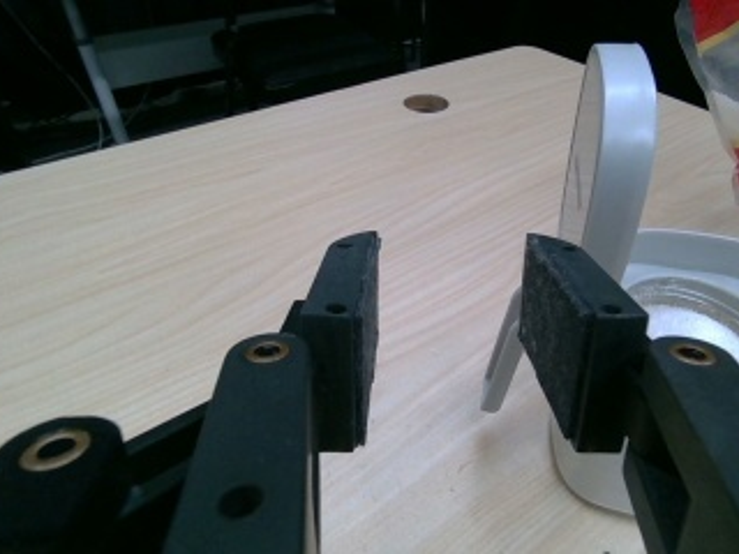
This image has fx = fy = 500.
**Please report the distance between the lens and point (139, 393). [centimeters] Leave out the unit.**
27

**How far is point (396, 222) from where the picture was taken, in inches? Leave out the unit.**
15

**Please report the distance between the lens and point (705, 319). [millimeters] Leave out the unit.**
186

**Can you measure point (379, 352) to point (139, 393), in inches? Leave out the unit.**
5

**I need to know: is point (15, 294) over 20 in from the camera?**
No.

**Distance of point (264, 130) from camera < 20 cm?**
No.

